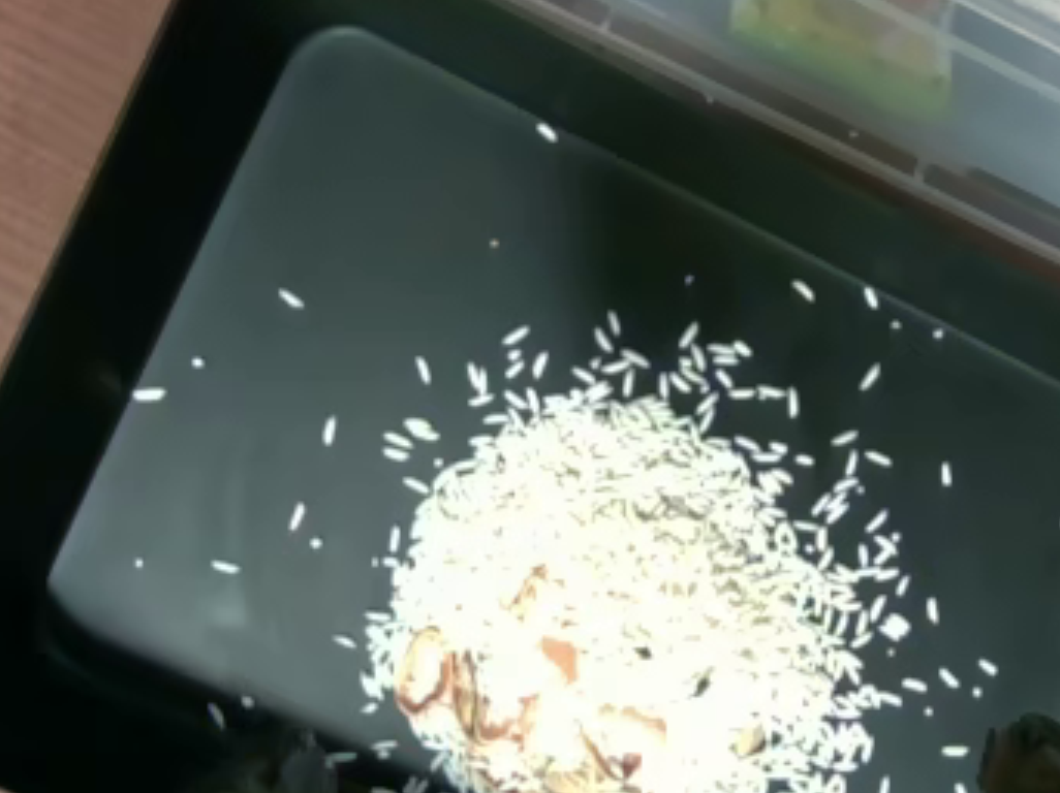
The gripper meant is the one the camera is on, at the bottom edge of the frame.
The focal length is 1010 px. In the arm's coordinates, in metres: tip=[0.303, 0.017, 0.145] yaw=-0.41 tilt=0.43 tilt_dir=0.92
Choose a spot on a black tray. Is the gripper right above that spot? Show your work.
Black tray: pixel (79, 726)
Spot straight below the gripper: (578, 533)
Error right in the picture ≈ -0.113 m
Error up in the picture ≈ -0.043 m
Picture right, in the arm's axes = (cos(yaw), sin(yaw)) = (cos(-0.41), sin(-0.41)) = (0.917, -0.399)
Picture up, in the arm's axes = (-sin(yaw), cos(yaw)) = (0.399, 0.917)
Move = error right × picture right + error up × picture up = -0.113 × (0.917, -0.399) + (-0.043) × (0.399, 0.917) = (-0.121, 0.006) m
Goal = tip + move = (0.303, 0.017) + (-0.121, 0.006) = (0.182, 0.023) m
Length of the move = √((-0.121)² + 0.006²) = 0.121 m
Lined up (within 0.02 m)? 0.121 ≥ 0.02, so no
